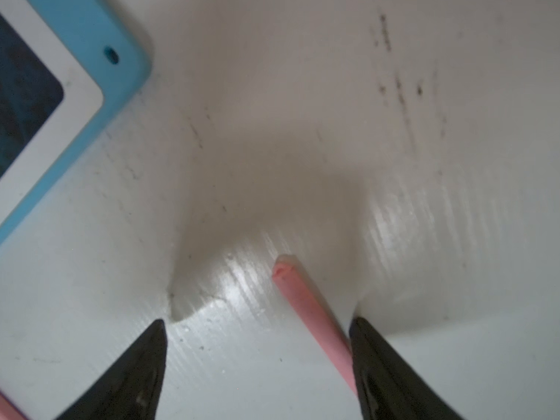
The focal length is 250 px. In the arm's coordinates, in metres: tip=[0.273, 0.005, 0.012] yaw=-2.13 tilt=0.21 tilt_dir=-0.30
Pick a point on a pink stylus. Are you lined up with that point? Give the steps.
Pink stylus: at (311, 306)
Spot straight below the gripper: (255, 330)
Error right in the picture ≈ 0.021 m
Error up in the picture ≈ 0.012 m
Picture right, in the arm's axes = (cos(yaw), sin(yaw)) = (cos(-2.13), sin(-2.13)) = (-0.531, -0.848)
Picture up, in the arm's axes = (-sin(yaw), cos(yaw)) = (0.848, -0.531)
Move = error right × picture right + error up × picture up = 0.021 × (-0.531, -0.848) + 0.012 × (0.848, -0.531) = (-0.001, -0.024) m
Target = tip + move = (0.273, 0.005) + (-0.001, -0.024) = (0.272, -0.019) m
Length of the move = √((-0.001)² + (-0.024)²) = 0.024 m
Lined up (within 0.02 m)? 0.024 ≥ 0.02, so no
